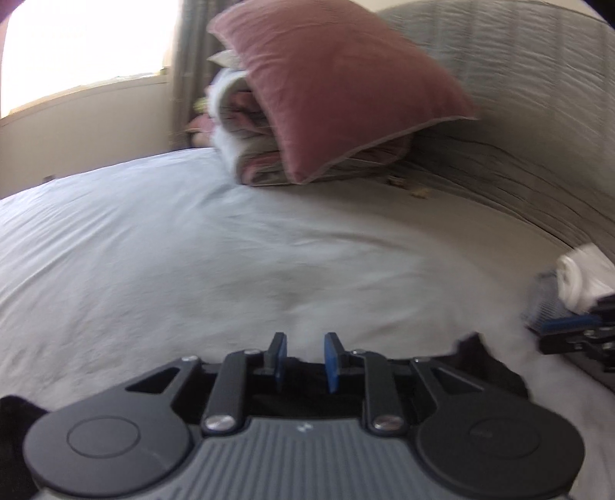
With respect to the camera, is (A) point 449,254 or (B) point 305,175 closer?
(A) point 449,254

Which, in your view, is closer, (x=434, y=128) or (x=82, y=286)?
(x=82, y=286)

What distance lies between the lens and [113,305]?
249 millimetres

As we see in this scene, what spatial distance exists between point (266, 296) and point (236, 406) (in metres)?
0.217

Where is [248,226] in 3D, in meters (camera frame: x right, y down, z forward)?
(-0.082, -0.066, 0.415)

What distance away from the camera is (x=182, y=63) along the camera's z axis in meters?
1.408

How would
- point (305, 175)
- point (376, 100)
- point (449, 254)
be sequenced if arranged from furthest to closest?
point (305, 175) > point (376, 100) > point (449, 254)

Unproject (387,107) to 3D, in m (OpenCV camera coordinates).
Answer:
(0.144, -0.282, 0.425)

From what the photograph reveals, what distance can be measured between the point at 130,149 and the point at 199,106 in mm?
608

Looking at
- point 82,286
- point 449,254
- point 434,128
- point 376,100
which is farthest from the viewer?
point 434,128

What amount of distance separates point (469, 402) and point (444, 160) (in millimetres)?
752

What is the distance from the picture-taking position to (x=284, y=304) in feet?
0.894

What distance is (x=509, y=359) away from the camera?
0.215 meters

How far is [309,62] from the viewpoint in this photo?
41.6 centimetres

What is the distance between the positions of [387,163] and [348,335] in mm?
594

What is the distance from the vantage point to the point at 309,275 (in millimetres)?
312

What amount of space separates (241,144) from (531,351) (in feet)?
2.199

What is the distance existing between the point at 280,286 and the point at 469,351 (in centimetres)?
19.2

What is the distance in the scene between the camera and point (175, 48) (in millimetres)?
1329

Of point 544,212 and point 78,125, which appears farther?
point 78,125

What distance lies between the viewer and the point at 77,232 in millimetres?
389

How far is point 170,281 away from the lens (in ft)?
0.958

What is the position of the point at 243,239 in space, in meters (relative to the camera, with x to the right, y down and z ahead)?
(-0.081, -0.043, 0.379)
